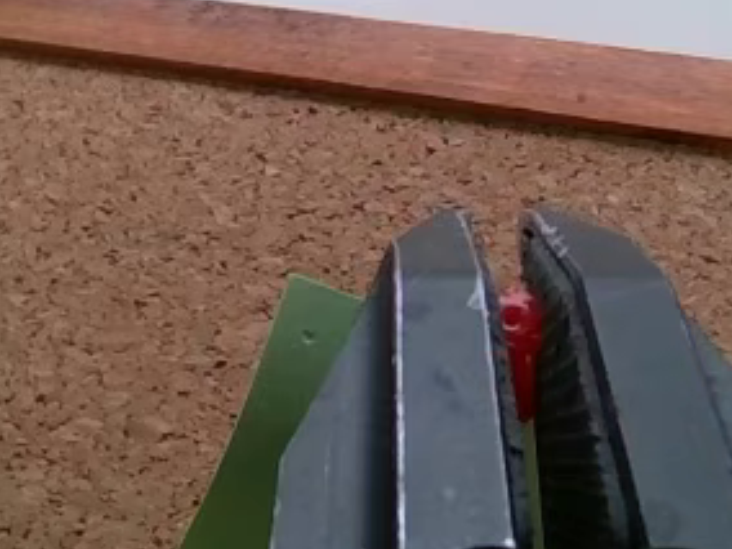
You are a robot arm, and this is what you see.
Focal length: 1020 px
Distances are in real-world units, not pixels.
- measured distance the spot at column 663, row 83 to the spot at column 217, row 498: 9.4 cm
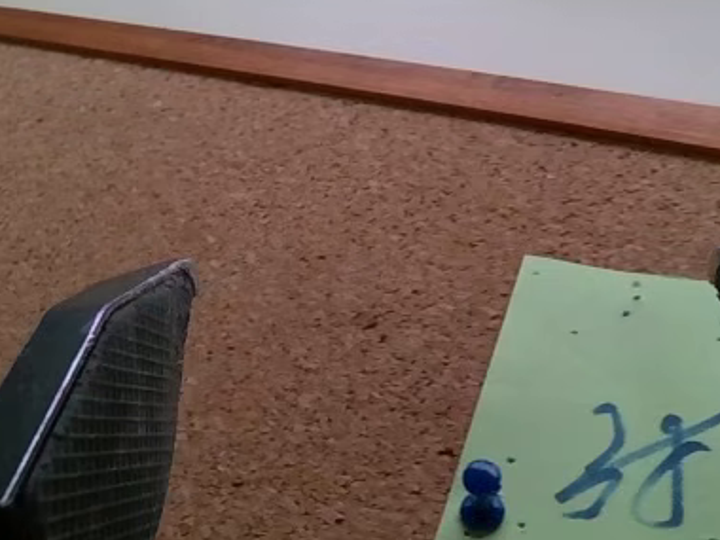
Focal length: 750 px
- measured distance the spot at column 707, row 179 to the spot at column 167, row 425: 14.3 cm
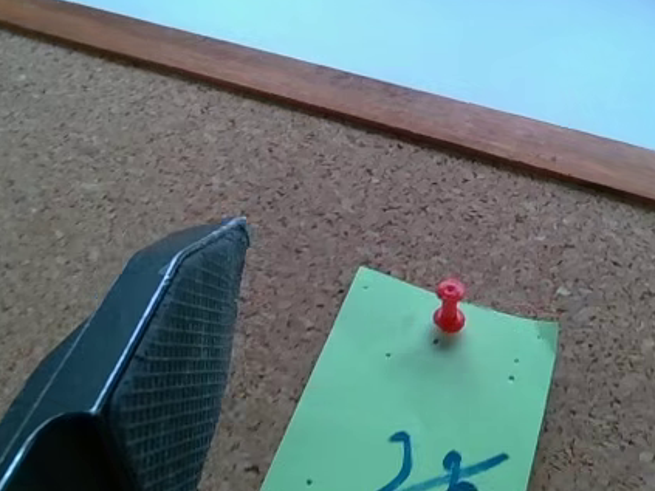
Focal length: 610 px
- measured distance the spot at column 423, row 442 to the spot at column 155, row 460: 7.5 cm
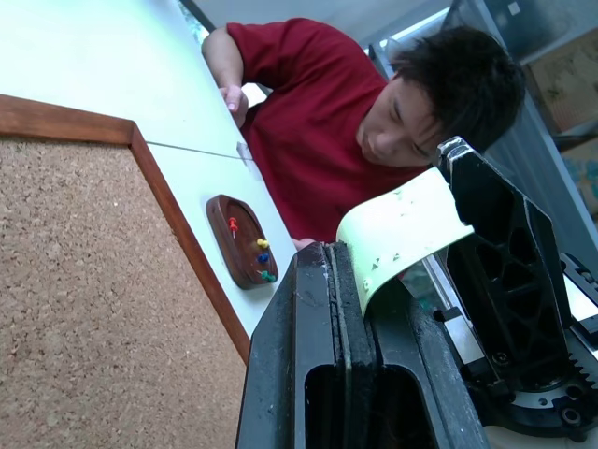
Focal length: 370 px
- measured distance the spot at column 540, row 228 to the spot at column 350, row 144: 68.4 cm
